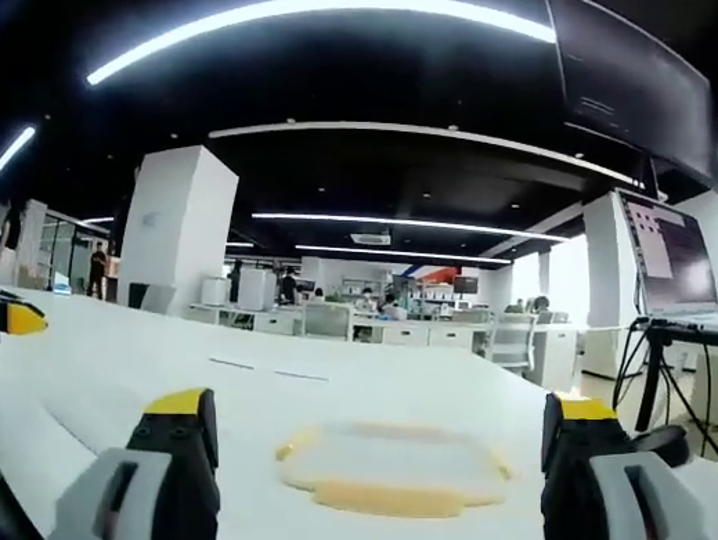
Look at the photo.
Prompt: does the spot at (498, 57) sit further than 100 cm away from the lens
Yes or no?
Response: yes

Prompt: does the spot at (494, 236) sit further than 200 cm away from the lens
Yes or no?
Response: yes

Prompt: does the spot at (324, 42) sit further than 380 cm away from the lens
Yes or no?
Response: no

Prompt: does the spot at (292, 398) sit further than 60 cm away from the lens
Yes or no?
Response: no

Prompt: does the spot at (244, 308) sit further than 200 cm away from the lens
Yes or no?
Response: yes

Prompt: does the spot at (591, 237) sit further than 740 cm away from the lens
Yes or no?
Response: no

